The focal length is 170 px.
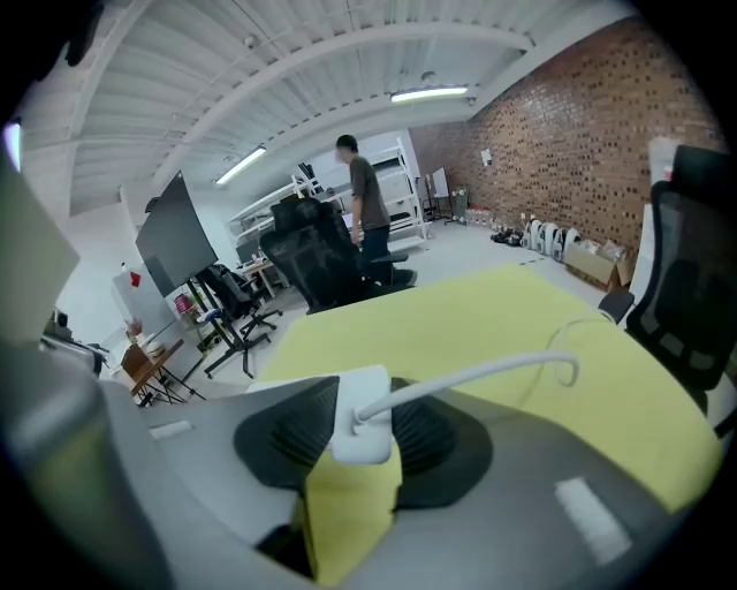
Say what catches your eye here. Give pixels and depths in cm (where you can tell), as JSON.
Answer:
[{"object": "small white charger", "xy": [356, 410]}, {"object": "person", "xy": [365, 209], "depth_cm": 125.2}]

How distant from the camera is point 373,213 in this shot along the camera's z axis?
4.124 feet

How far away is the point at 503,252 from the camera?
199.2 cm

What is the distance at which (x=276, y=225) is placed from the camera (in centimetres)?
76.1

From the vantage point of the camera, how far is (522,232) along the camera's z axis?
2064 millimetres

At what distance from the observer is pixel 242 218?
3.276 m

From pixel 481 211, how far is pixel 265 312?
457.0 cm

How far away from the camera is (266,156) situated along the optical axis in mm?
2602

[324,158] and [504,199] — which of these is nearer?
[504,199]

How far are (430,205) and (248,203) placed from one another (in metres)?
5.779

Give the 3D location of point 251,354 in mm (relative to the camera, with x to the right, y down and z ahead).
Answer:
(-1248, 667, 1624)

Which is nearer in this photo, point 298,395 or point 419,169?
point 298,395

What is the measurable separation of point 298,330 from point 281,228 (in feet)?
2.034

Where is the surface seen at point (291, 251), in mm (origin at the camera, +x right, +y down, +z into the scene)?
(-382, -209, 834)

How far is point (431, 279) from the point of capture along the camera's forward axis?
78.36 inches

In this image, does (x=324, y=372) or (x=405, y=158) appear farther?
(x=405, y=158)

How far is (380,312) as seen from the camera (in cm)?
36.0

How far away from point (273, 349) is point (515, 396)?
189.7 centimetres
